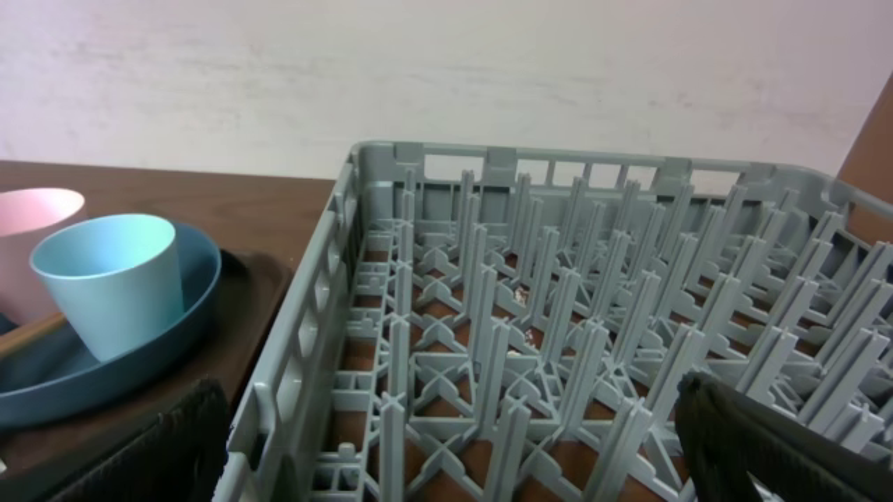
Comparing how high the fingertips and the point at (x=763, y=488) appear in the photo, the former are higher.
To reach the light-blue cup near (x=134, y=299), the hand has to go left.
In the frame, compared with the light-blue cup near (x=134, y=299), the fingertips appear lower.
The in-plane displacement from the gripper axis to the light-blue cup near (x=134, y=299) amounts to 0.189 metres to the left and 0.070 metres down.
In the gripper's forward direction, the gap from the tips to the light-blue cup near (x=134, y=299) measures 0.164 metres.
